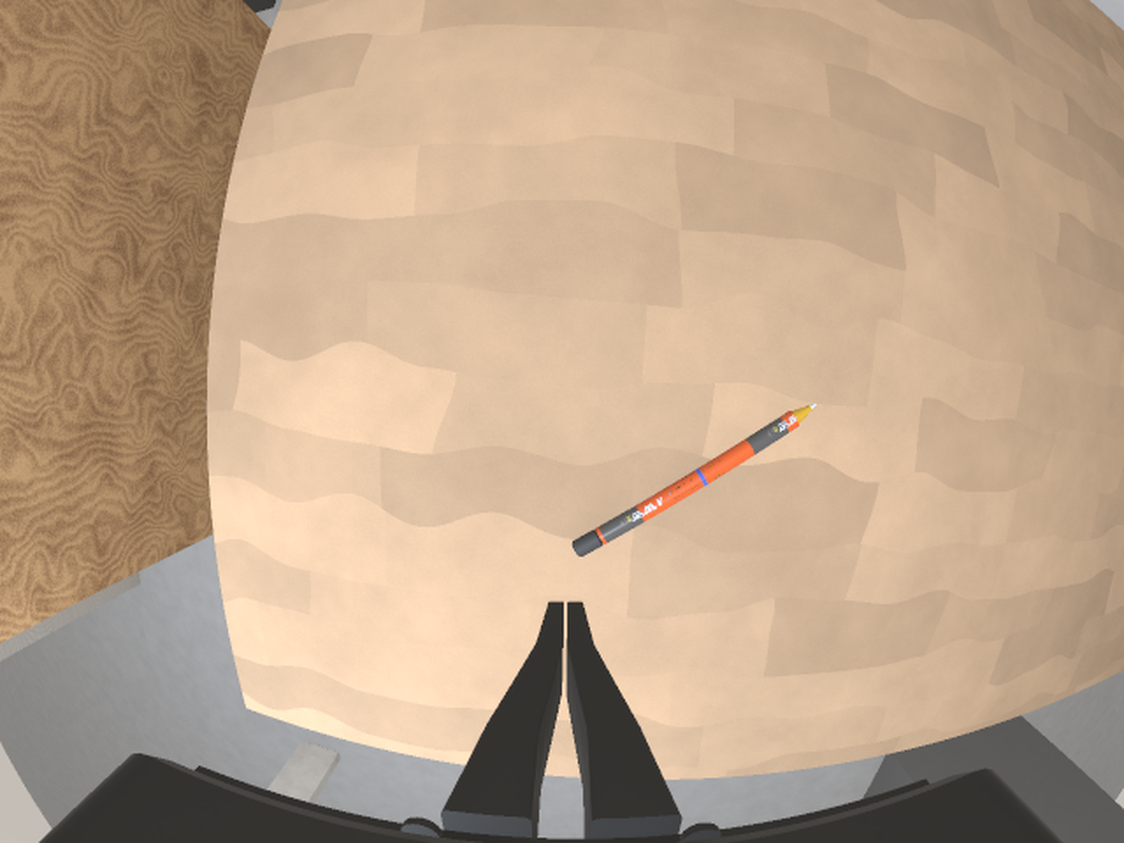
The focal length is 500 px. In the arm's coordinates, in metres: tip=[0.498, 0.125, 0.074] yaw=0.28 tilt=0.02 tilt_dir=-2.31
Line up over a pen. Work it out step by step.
Pen: pixel (691, 482)
Spot straight below the gripper: (571, 519)
Offset right in the picture ≈ 0.051 m
Offset up in the picture ≈ 0.020 m
Picture right, in the arm's axes = (cos(yaw), sin(yaw)) = (cos(0.28), sin(0.28)) = (0.961, 0.276)
Picture up, in the arm's axes = (-sin(yaw), cos(yaw)) = (-0.276, 0.961)
Move = offset right × picture right + offset up × picture up = 0.051 × (0.961, 0.276) + 0.020 × (-0.276, 0.961) = (0.043, 0.033) m
Target = tip + move = (0.498, 0.125) + (0.043, 0.033) = (0.541, 0.158) m
Distance to move = √(0.043² + 0.033²) = 0.054 m
Lined up before moving (within 0.02 m)? 0.054 ≥ 0.02, so no
